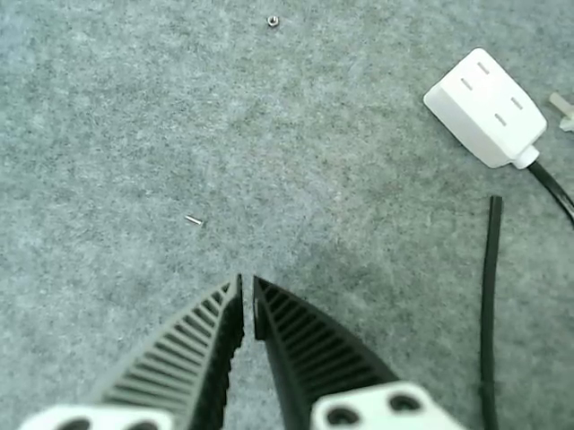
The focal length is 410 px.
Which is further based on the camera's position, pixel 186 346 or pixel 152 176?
pixel 152 176

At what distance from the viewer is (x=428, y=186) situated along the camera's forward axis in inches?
6.76

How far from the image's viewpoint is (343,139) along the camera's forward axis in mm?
173

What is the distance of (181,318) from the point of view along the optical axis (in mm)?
101

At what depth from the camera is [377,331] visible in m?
0.160

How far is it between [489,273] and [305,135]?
9.4 cm

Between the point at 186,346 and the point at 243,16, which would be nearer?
the point at 186,346

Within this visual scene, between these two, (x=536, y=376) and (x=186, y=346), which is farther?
(x=536, y=376)

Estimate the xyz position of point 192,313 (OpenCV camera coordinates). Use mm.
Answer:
(-22, 26, 103)

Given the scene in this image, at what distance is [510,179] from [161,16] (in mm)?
166

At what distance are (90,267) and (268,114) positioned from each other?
0.309ft

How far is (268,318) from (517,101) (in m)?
0.133

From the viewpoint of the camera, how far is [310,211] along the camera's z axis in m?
0.167

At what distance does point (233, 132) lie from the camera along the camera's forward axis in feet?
0.561

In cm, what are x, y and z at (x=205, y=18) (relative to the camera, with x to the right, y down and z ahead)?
(-3.2, -8.5, 18.0)

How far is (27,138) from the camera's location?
6.55 inches

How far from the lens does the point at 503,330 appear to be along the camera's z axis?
0.164m

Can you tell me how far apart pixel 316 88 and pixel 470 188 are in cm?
7.8

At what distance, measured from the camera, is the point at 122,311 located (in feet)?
0.511

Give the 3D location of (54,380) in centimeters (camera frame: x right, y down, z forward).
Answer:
(-8.2, 6.2, 15.0)

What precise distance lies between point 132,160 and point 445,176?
130 millimetres
